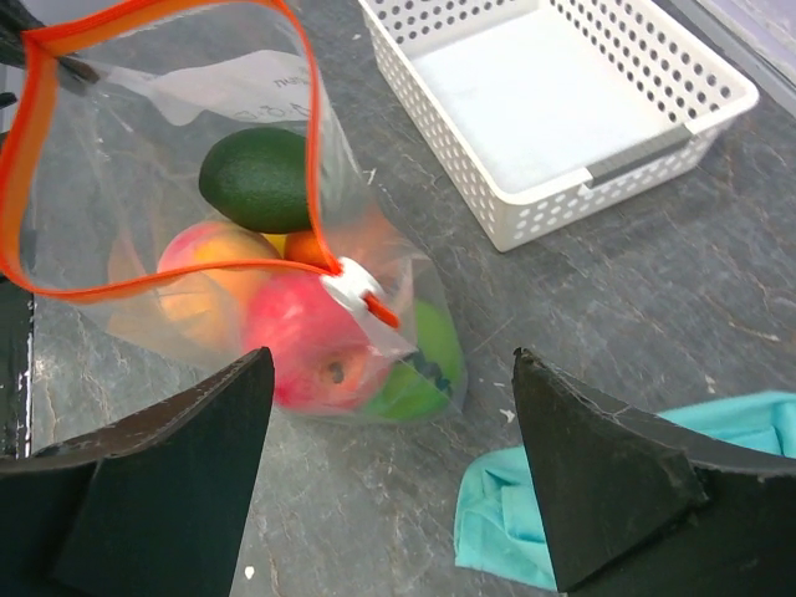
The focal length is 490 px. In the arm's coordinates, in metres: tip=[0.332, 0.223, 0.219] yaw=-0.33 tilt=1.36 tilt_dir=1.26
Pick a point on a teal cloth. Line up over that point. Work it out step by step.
Teal cloth: at (499, 534)
Where the gripper would land: (420, 461)
Gap right in the picture ≈ 0.048 m
Gap up in the picture ≈ -0.046 m
Picture right, in the arm's axes = (cos(yaw), sin(yaw)) = (cos(-0.33), sin(-0.33)) = (0.946, -0.324)
Picture up, in the arm's axes = (-sin(yaw), cos(yaw)) = (0.324, 0.946)
Move = gap right × picture right + gap up × picture up = 0.048 × (0.946, -0.324) + (-0.046) × (0.324, 0.946) = (0.031, -0.059) m
Goal = tip + move = (0.332, 0.223) + (0.031, -0.059) = (0.363, 0.164) m
Length of the move = √(0.031² + (-0.059)²) = 0.067 m
Lined up before moving (within 0.02 m)? 0.067 ≥ 0.02, so no
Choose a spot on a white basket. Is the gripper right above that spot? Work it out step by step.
White basket: at (556, 108)
Where the gripper would land: (420, 461)
Gap right in the picture ≈ 0.138 m
Gap up in the picture ≈ 0.319 m
Picture right, in the arm's axes = (cos(yaw), sin(yaw)) = (cos(-0.33), sin(-0.33)) = (0.946, -0.324)
Picture up, in the arm's axes = (-sin(yaw), cos(yaw)) = (0.324, 0.946)
Move = gap right × picture right + gap up × picture up = 0.138 × (0.946, -0.324) + 0.319 × (0.324, 0.946) = (0.234, 0.257) m
Goal = tip + move = (0.332, 0.223) + (0.234, 0.257) = (0.566, 0.480) m
Length of the move = √(0.234² + 0.257²) = 0.348 m
Lined up (within 0.02 m)? 0.348 ≥ 0.02, so no
